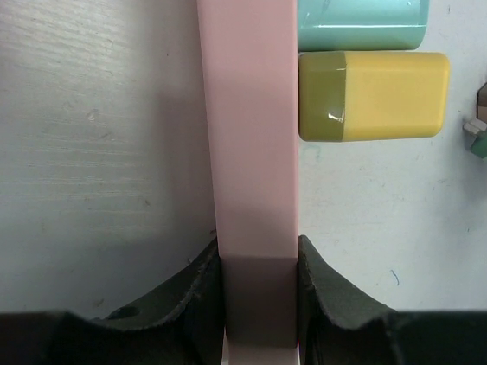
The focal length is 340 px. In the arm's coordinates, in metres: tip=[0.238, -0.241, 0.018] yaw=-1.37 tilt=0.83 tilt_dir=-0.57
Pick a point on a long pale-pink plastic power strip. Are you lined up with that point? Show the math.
Long pale-pink plastic power strip: at (246, 12)
Spot straight below the gripper: (246, 229)
Error right in the image: about -0.024 m
Error up in the image: about 0.084 m
Image right, in the arm's axes = (cos(yaw), sin(yaw)) = (cos(-1.37), sin(-1.37)) = (0.199, -0.980)
Image up, in the arm's axes = (-sin(yaw), cos(yaw)) = (0.980, 0.199)
Move = error right * image right + error up * image up = -0.024 * (0.199, -0.980) + 0.084 * (0.980, 0.199) = (0.078, 0.040) m
New position = tip + move = (0.238, -0.241) + (0.078, 0.040) = (0.316, -0.201) m
Distance to move = sqrt(0.078^2 + 0.040^2) = 0.088 m
Lined up (within 0.02 m)? 0.088 >= 0.02, so no
